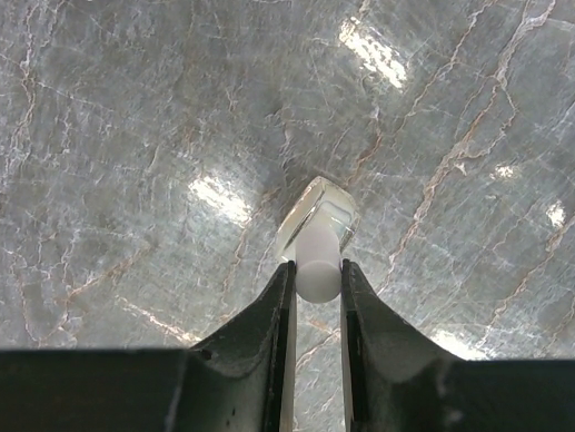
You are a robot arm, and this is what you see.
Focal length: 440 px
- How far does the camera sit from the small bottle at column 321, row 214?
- 18.9 cm
